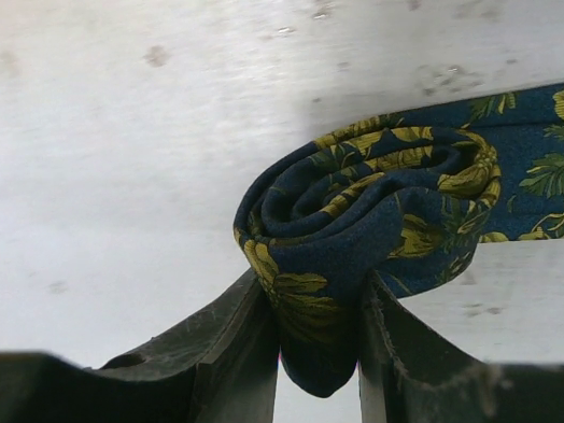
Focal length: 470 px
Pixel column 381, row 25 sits 15.0cm from the camera.
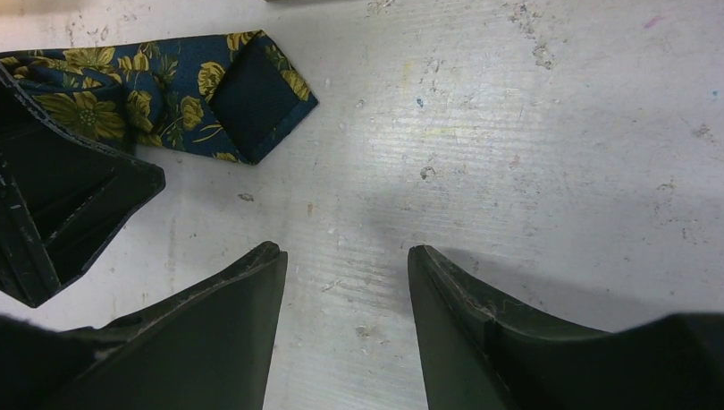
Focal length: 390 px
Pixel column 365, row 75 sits 18.3cm from the camera.
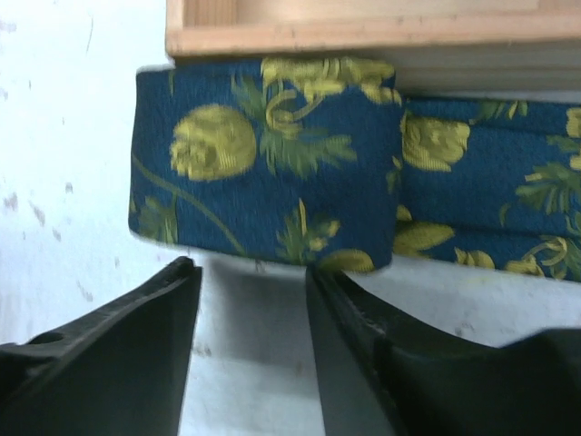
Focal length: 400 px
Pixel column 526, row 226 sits 13.3cm from the camera.
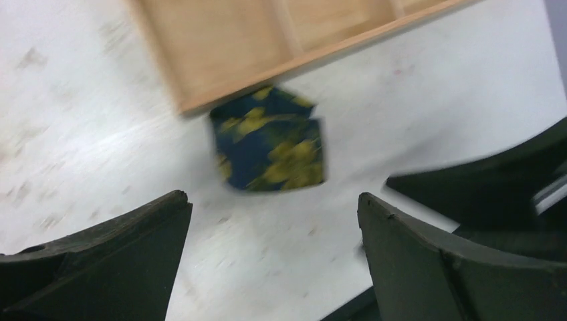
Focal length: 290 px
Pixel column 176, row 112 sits 26.6cm from the camera.
